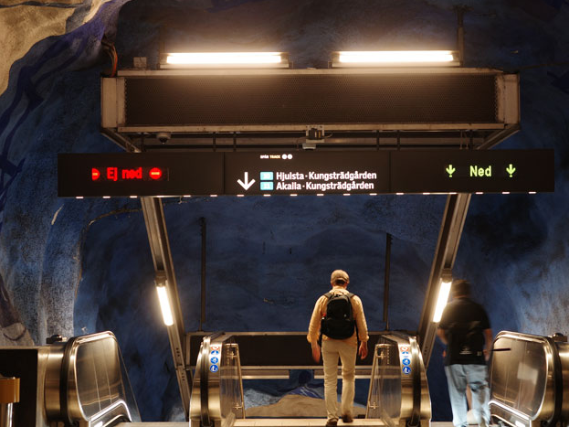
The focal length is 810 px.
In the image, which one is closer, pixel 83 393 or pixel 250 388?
pixel 83 393

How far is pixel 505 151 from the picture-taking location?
732cm

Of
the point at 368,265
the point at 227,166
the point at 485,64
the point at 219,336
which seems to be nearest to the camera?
the point at 227,166

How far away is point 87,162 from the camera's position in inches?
284

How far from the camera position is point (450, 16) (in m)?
9.14

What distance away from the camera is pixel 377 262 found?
60.6 feet

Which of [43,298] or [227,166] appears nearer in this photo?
[227,166]

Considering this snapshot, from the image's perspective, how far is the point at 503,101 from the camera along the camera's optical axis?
768 cm

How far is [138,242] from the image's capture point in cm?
1566

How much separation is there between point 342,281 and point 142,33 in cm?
358

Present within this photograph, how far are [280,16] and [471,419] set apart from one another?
5.14 meters

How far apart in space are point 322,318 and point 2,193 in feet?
11.9

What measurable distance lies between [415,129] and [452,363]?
231 centimetres

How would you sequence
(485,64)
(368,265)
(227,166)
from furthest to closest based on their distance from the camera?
1. (368,265)
2. (485,64)
3. (227,166)

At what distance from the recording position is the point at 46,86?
27.8 feet

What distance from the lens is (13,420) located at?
6994 mm

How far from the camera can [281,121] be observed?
7736 millimetres

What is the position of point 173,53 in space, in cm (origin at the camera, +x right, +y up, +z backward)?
(-107, 154, -774)

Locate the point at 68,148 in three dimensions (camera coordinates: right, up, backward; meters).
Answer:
(-2.81, 0.85, -10.51)

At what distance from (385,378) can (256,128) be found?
10.3 feet

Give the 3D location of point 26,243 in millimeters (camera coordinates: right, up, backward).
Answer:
(-3074, -360, -9632)

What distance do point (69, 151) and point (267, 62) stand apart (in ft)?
13.2

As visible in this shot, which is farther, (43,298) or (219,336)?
(43,298)
